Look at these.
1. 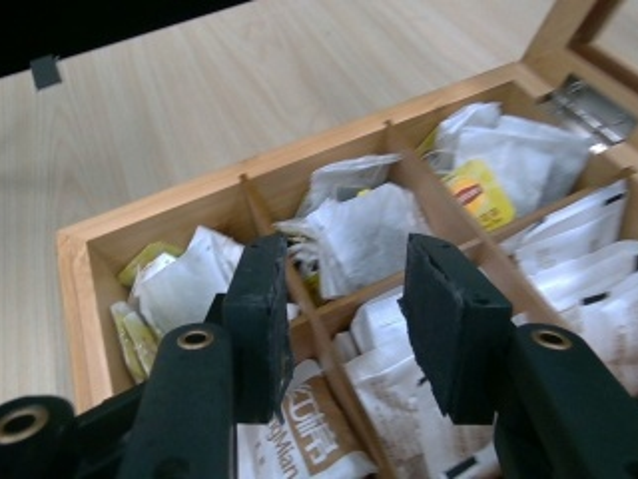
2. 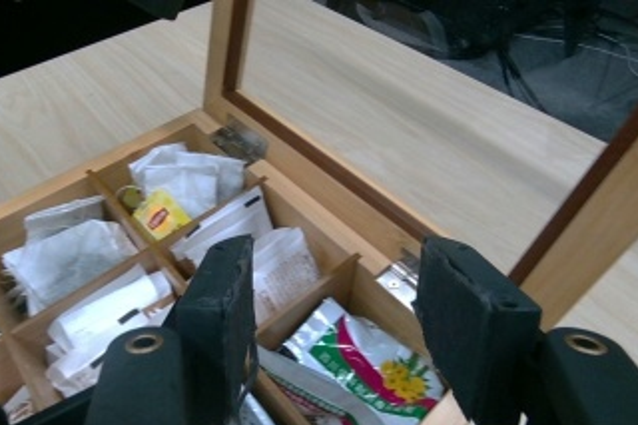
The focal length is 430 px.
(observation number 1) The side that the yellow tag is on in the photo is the right.
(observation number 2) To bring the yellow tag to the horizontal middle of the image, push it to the right.
